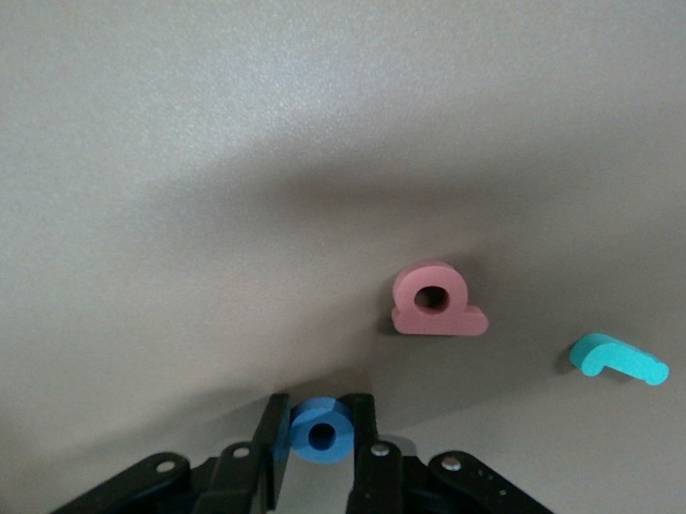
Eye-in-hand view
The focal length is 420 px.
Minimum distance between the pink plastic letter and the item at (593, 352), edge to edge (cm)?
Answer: ~3.6 cm
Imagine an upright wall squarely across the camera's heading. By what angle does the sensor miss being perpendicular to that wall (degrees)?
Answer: ~15°
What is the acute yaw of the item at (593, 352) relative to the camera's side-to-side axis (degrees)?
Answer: ~10°
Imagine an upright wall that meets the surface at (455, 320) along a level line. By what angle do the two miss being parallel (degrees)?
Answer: ~89°
